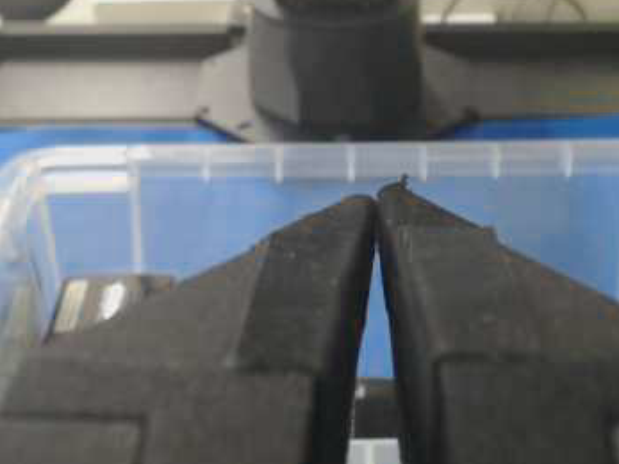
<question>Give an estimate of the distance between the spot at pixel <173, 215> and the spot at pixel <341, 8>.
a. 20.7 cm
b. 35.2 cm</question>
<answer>a</answer>
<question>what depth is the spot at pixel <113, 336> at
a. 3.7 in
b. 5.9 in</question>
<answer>a</answer>
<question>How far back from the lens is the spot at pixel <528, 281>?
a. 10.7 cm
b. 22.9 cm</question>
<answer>a</answer>
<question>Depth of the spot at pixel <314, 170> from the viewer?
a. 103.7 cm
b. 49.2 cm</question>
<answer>b</answer>
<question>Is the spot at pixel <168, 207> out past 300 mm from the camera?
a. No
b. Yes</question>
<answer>b</answer>
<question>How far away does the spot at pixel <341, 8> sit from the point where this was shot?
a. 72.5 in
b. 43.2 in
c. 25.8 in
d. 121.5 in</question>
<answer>c</answer>
